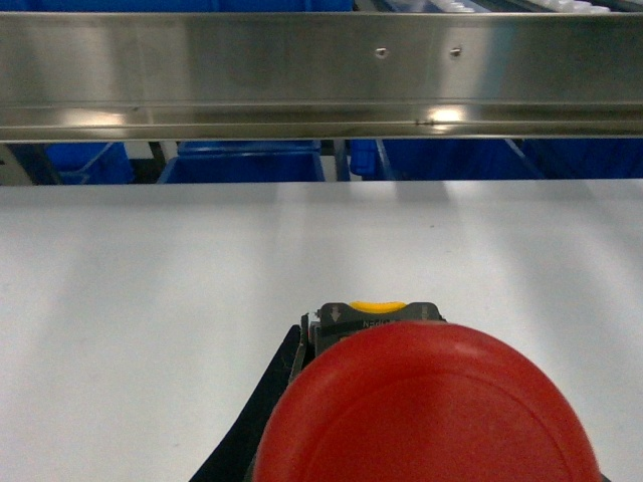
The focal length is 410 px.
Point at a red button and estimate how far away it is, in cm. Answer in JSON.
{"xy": [427, 407], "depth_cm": 6.3}
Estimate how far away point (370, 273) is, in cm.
36.8
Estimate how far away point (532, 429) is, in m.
0.061
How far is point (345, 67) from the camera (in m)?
0.319
